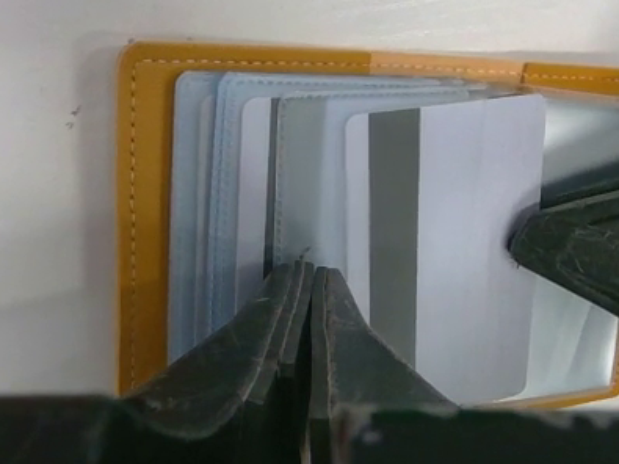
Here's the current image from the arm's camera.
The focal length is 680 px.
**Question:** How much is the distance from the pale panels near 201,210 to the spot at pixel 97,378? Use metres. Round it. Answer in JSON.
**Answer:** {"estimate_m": 0.04}

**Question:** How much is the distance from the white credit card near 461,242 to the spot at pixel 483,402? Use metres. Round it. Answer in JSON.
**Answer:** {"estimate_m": 0.05}

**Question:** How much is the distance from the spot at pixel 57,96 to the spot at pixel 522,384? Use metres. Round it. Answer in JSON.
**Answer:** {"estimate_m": 0.14}

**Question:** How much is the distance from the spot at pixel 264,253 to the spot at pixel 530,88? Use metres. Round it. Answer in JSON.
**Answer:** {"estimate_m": 0.08}

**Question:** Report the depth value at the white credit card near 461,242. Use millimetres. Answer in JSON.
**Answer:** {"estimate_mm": 166}

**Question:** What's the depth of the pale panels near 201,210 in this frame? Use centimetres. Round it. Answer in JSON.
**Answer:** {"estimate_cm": 14}

